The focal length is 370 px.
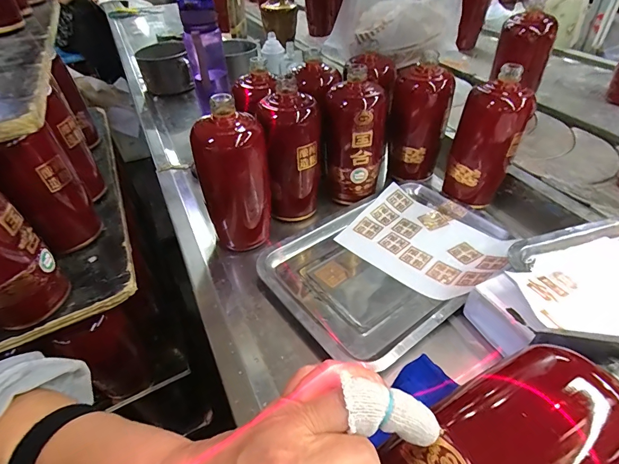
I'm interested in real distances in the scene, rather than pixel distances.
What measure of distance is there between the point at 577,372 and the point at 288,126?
0.358 metres

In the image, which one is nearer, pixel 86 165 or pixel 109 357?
pixel 109 357

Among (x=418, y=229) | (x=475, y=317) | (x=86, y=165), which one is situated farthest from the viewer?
(x=86, y=165)

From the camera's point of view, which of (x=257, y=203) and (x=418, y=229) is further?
(x=418, y=229)

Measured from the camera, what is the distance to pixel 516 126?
0.470 m

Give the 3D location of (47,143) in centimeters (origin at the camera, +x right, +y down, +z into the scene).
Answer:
(-27.8, -9.4, 39.0)

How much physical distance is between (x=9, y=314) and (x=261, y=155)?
30.3cm

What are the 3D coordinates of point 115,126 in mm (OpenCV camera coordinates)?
(-871, -474, 1643)

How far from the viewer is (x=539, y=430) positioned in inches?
7.99

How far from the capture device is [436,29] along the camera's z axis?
21.46 inches

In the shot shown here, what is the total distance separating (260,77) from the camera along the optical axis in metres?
0.491

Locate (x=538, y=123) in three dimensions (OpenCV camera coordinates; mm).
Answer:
(411, -196, 659)

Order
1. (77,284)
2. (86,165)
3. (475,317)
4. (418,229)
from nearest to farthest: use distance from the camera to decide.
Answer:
(475,317) < (77,284) < (418,229) < (86,165)

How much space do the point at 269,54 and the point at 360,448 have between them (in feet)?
2.808

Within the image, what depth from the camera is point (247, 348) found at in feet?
1.221

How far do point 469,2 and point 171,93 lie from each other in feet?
2.519

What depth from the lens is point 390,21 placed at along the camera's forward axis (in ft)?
1.735

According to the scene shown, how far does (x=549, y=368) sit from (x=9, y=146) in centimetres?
50.5

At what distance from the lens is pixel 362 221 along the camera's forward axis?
0.519 meters

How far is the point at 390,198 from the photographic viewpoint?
1.795ft

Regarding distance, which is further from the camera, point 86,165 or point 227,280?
point 86,165

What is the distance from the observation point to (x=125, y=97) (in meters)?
1.531

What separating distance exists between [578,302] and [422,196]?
259 mm
